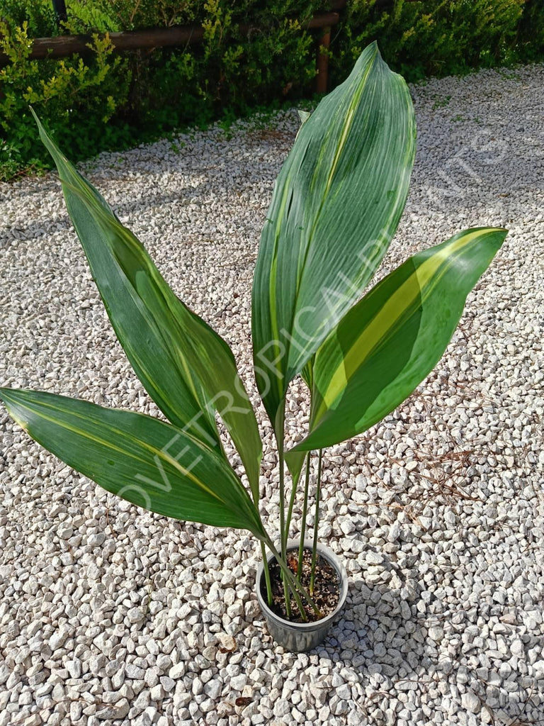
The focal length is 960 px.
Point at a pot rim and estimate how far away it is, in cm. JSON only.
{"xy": [331, 562], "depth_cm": 144.1}
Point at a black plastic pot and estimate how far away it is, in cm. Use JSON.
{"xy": [302, 629], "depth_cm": 133.2}
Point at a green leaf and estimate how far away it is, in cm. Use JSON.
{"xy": [160, 326], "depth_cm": 103.9}
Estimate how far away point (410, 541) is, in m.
1.601
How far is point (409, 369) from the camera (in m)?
0.979
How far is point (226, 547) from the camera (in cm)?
158.9
